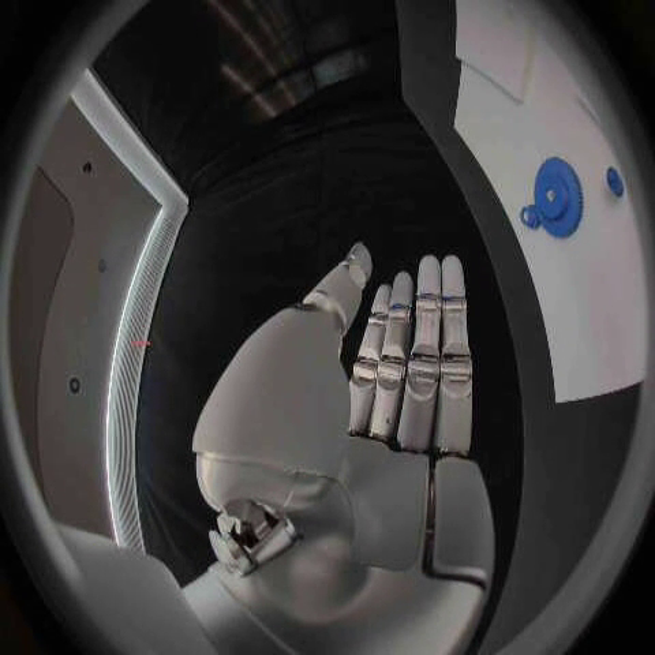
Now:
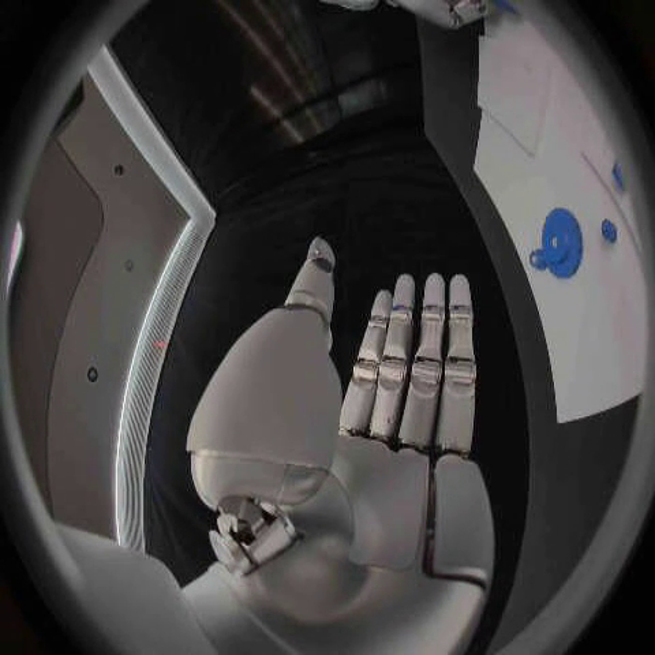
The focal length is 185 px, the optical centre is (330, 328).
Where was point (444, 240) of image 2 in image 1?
[427, 211]
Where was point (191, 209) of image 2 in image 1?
[162, 197]
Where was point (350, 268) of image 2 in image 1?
[328, 243]
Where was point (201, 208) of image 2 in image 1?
[172, 194]
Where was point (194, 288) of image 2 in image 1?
[170, 280]
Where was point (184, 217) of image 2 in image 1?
[156, 206]
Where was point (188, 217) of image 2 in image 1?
[160, 206]
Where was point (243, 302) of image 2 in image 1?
[219, 288]
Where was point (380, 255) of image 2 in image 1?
[359, 229]
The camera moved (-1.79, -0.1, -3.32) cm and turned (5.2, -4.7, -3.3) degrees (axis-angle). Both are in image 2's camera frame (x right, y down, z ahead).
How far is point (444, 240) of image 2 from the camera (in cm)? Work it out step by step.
Same point in image 1: (427, 211)
Lens distortion: too large to triangulate
Estimated depth ≈ 61.8 cm
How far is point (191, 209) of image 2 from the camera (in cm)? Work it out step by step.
Same point in image 1: (162, 197)
Lens distortion: too large to triangulate
Estimated depth ≈ 124.4 cm
